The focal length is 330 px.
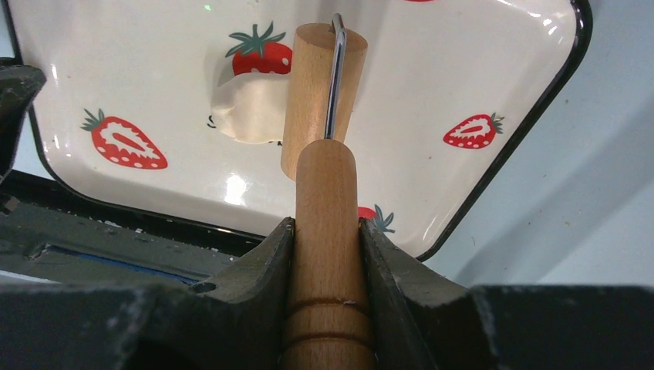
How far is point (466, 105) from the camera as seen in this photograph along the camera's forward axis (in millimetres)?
251

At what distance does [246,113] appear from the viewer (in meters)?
0.24

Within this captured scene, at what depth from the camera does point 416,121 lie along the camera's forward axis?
259 millimetres

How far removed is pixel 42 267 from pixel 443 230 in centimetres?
43.0

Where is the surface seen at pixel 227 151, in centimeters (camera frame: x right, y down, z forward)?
(-8.5, -2.9, 27.5)

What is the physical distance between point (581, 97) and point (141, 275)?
451 mm

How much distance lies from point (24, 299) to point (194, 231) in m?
0.32

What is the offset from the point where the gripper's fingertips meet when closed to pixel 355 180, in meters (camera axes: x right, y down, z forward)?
(0.012, -0.020, 0.001)

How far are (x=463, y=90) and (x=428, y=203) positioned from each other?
10.8 cm

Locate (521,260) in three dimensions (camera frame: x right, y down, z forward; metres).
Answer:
(0.211, 0.082, 0.362)

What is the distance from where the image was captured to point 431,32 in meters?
0.22

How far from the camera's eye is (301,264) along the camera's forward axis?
0.12 meters

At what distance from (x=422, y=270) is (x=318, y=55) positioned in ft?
0.41

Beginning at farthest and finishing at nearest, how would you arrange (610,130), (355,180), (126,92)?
(610,130), (126,92), (355,180)

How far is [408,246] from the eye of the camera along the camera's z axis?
34.2cm

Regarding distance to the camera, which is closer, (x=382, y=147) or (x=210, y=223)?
(x=382, y=147)

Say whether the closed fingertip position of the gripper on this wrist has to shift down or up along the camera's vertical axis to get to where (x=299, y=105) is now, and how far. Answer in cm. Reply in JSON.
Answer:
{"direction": "up", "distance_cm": 6.3}

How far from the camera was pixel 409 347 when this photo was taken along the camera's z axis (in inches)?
2.48

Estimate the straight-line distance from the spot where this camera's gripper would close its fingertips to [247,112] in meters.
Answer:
0.13

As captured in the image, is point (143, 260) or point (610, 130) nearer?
point (610, 130)

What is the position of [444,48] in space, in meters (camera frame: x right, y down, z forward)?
(0.078, -0.094, 0.225)

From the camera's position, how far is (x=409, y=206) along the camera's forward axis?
1.024 ft

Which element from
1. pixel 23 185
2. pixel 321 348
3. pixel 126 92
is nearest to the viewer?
pixel 321 348

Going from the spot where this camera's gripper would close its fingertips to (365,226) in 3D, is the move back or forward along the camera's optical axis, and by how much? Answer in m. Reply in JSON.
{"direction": "back", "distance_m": 0.021}

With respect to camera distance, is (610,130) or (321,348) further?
(610,130)

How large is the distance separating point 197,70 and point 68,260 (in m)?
0.28

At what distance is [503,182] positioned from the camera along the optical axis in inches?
11.67
